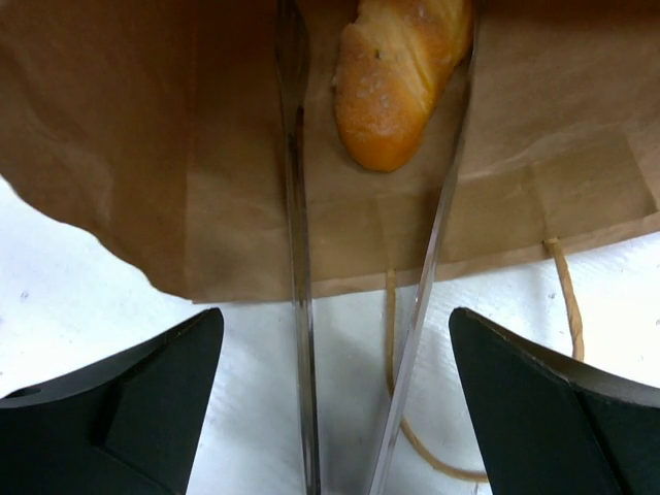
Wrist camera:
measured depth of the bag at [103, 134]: 131mm.
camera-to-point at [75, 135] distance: 116mm.
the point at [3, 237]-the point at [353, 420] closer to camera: The point at [353, 420].
